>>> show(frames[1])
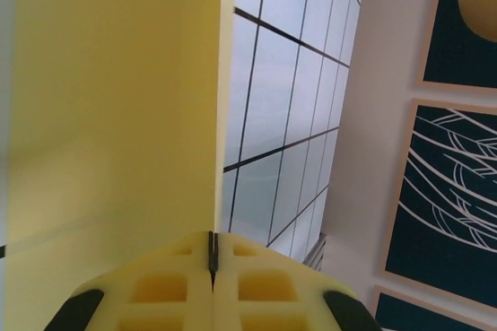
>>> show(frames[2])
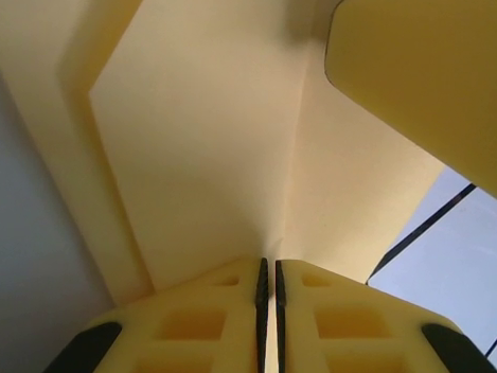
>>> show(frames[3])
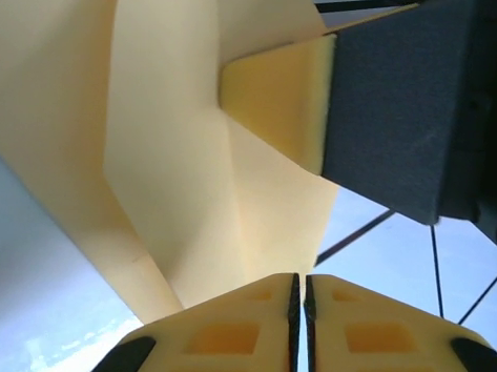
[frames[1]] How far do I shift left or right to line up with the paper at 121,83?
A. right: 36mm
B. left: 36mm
B. left: 36mm

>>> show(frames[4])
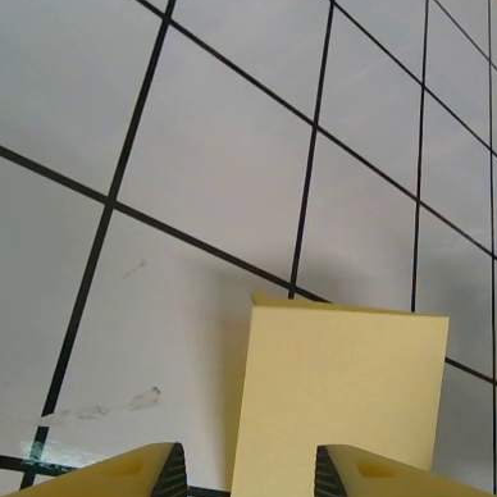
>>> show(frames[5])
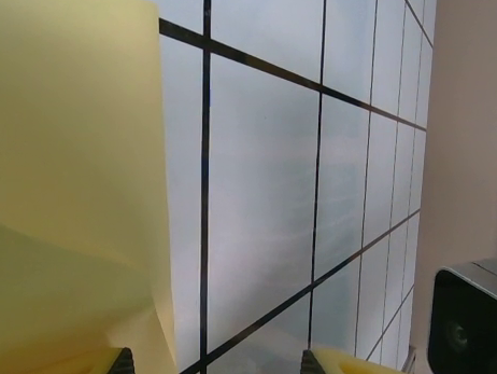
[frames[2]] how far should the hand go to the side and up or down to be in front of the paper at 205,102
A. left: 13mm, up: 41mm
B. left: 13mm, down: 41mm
A. left: 13mm, up: 41mm

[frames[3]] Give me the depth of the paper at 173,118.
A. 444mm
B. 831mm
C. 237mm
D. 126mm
D. 126mm

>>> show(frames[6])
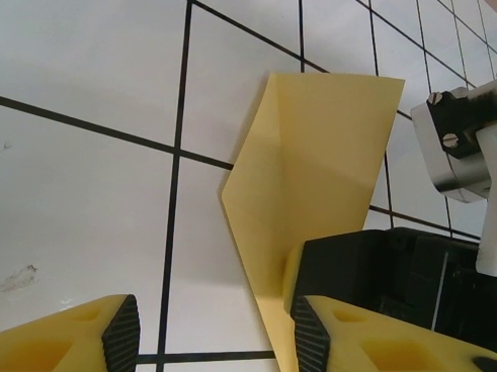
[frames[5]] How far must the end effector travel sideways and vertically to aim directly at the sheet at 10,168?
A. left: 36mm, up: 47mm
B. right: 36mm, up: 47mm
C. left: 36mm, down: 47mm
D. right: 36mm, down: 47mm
A. left: 36mm, up: 47mm

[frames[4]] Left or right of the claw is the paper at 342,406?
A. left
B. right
B. right

